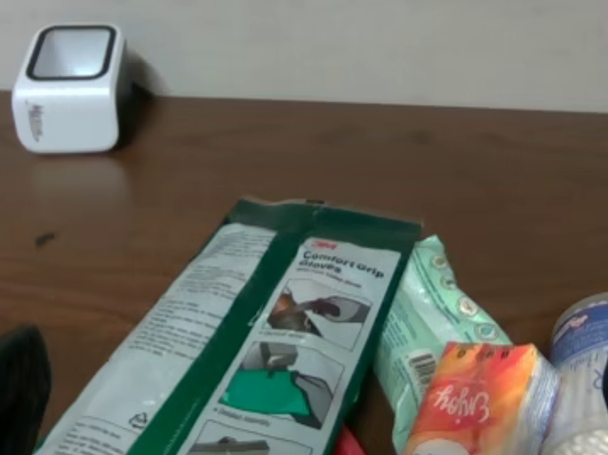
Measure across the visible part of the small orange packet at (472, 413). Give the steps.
Actual size ≈ 5.5 cm
Endpoints: (418, 413), (551, 413)
Size in the image = 551 - 418 = 133 px
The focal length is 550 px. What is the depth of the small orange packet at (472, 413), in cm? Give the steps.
Distance = focal length × actual size / size in the image = 550 × 5.5 / 133 = 22.7 cm
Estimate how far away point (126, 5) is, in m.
0.581
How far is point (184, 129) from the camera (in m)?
0.550
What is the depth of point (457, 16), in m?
0.569
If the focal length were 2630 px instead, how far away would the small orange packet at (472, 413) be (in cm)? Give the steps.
Distance = focal length × actual size / size in the image = 2630 × 5.5 / 133 = 108.8 cm
